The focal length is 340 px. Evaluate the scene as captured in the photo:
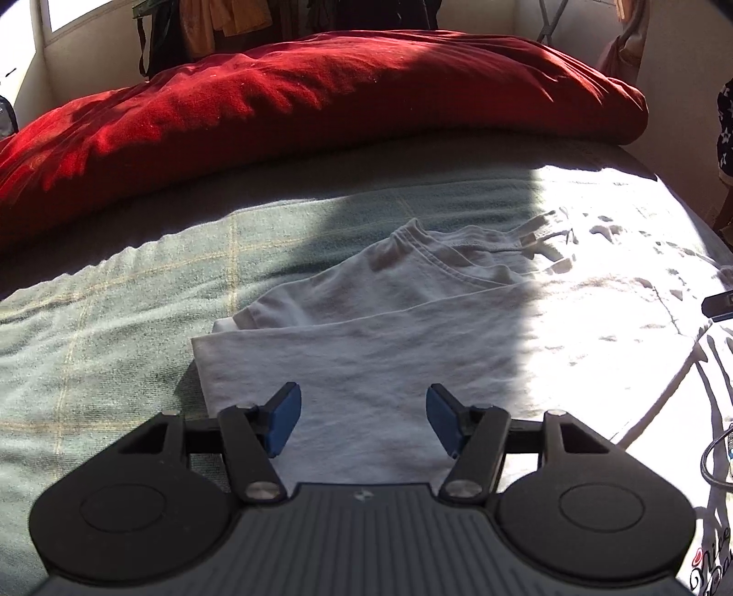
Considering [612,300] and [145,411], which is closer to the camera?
[145,411]

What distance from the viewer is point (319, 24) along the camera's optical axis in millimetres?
1150

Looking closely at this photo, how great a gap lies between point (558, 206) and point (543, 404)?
245 mm

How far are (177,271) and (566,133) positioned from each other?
0.60 metres

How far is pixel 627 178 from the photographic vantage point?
39.9 centimetres

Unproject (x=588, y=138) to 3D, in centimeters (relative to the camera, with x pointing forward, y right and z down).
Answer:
(47.4, 41.6, -31.7)

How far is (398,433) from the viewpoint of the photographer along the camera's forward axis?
166 millimetres

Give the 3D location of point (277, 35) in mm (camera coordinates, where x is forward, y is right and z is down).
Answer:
(1049, -356, -1135)

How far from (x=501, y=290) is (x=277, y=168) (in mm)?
279

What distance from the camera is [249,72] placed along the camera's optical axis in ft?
1.14

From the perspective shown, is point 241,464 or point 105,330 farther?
point 105,330

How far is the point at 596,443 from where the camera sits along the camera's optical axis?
70 mm

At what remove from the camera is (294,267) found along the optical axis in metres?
0.26

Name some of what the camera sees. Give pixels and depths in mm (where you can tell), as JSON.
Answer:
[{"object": "dark cable", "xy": [704, 458]}, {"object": "white T-shirt", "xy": [412, 347], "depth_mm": 200}, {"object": "thick red duvet", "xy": [320, 100], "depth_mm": 336}, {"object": "printed white garment", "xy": [714, 564]}, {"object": "green checked blanket", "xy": [92, 322], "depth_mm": 228}]

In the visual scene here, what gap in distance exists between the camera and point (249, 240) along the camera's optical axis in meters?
0.28

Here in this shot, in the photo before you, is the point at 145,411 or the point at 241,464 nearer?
the point at 241,464

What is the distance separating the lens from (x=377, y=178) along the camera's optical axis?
0.34 m

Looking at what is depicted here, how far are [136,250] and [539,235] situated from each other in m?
0.38
